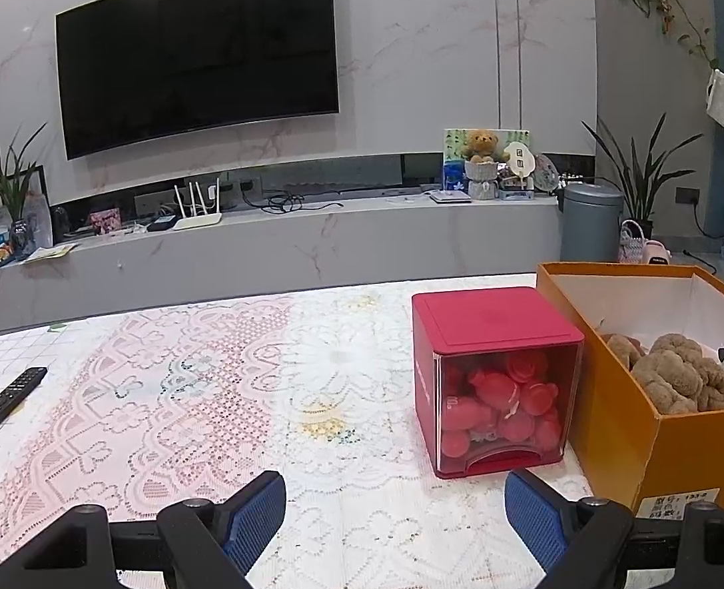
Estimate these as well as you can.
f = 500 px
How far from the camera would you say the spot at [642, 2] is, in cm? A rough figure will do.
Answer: 186 centimetres
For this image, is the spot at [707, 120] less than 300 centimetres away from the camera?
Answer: Yes
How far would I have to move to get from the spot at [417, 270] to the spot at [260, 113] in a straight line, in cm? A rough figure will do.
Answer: 92 centimetres
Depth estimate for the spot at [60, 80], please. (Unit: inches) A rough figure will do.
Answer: 70 inches
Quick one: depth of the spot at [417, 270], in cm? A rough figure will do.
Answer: 202 centimetres
